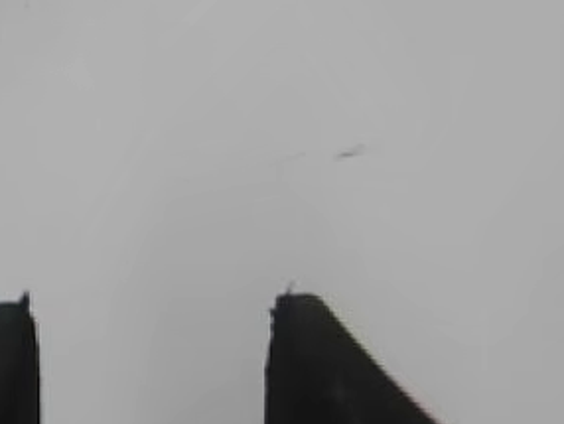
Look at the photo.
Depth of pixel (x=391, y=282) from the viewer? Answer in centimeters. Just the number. 37.3
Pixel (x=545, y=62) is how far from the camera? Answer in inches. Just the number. 17.0
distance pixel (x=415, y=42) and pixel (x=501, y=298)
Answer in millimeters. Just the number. 124
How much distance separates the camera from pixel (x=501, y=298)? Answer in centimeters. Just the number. 37.5
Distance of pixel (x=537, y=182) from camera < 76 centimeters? Yes.
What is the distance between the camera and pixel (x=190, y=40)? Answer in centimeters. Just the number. 42.4
